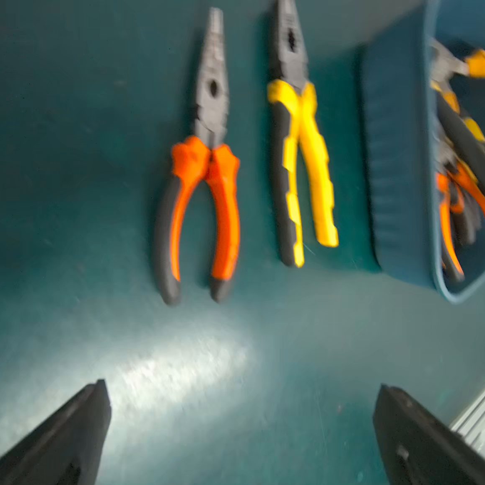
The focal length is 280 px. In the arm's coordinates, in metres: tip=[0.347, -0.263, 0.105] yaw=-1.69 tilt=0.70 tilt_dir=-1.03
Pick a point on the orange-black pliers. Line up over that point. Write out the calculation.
Orange-black pliers: at (204, 158)
Going straight down, the gripper lands at: (158, 321)
Error right in the picture ≈ 0.022 m
Error up in the picture ≈ 0.091 m
Picture right, in the arm's axes = (cos(yaw), sin(yaw)) = (cos(-1.69), sin(-1.69)) = (-0.119, -0.993)
Picture up, in the arm's axes = (-sin(yaw), cos(yaw)) = (0.993, -0.119)
Move = error right · picture right + error up · picture up = 0.022 · (-0.119, -0.993) + 0.091 · (0.993, -0.119) = (0.088, -0.033) m
Target = tip + move = (0.347, -0.263) + (0.088, -0.033) = (0.435, -0.296) m
Length of the move = √(0.088² + (-0.033)²) = 0.094 m
Already lined up (within 0.02 m)? 0.094 ≥ 0.02, so no
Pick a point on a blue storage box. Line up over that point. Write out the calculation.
Blue storage box: at (467, 25)
Going straight down, the gripper lands at: (158, 321)
Error right in the picture ≈ 0.284 m
Error up in the picture ≈ 0.233 m
Picture right, in the arm's axes = (cos(yaw), sin(yaw)) = (cos(-1.69), sin(-1.69)) = (-0.119, -0.993)
Picture up, in the arm's axes = (-sin(yaw), cos(yaw)) = (0.993, -0.119)
Move = error right · picture right + error up · picture up = 0.284 · (-0.119, -0.993) + 0.233 · (0.993, -0.119) = (0.198, -0.310) m
Target = tip + move = (0.347, -0.263) + (0.198, -0.310) = (0.545, -0.573) m
Length of the move = √(0.198² + (-0.310)²) = 0.368 m
Already lined up (within 0.02 m)? 0.368 ≥ 0.02, so no
